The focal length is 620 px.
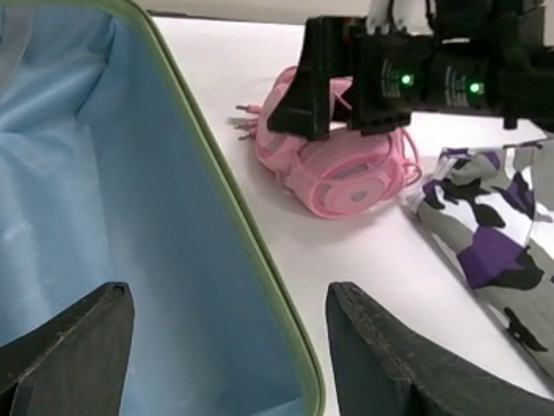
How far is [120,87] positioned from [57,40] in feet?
0.218

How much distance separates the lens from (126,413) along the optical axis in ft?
1.361

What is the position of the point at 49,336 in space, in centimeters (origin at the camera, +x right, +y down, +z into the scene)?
(-3.9, 2.2, 10.4)

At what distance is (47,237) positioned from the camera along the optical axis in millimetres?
472

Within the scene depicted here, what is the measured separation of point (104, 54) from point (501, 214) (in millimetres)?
446

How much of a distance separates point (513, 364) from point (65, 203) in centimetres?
44.7

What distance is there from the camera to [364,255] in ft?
2.023

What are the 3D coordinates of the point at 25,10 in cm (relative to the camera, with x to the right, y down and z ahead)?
(-20.7, -16.3, 50.0)

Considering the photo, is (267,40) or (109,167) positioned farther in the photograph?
(267,40)

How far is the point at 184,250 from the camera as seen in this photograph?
1.564ft

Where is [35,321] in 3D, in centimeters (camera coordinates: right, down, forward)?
(-17.2, 8.0, 42.5)

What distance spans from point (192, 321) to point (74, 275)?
0.320 ft

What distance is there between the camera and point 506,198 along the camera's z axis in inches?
27.51

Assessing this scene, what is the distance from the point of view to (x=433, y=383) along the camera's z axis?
8.4cm

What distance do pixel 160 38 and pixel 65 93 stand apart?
11.0cm

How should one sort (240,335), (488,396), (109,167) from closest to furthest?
(488,396) < (240,335) < (109,167)

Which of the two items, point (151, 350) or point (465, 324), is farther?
point (465, 324)

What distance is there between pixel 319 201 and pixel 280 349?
0.736 ft

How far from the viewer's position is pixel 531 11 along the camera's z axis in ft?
1.389

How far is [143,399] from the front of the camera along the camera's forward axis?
42.9 centimetres

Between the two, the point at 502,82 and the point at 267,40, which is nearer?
the point at 502,82

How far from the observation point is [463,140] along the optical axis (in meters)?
0.811

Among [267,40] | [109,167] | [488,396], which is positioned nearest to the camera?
[488,396]
